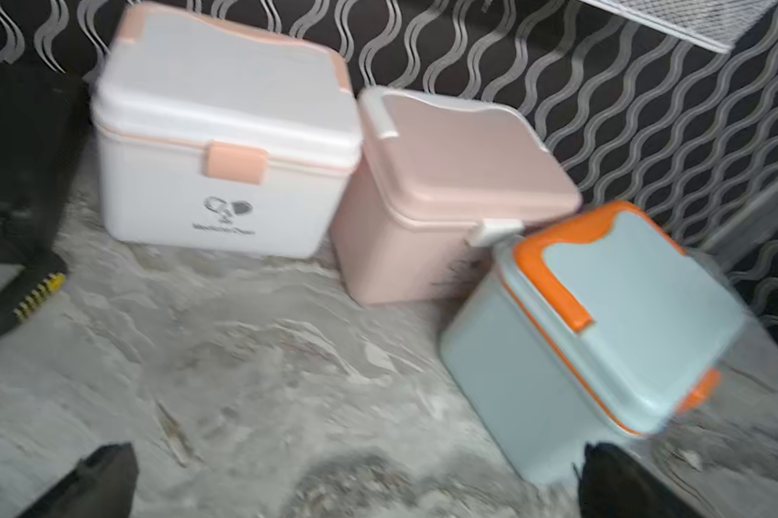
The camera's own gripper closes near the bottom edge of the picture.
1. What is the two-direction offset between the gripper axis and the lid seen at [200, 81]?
left: 128 millimetres, then up: 3 millimetres
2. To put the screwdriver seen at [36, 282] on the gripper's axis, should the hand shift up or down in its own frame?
down
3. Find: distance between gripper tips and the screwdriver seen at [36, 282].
369 millimetres
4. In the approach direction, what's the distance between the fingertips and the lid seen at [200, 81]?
319 millimetres
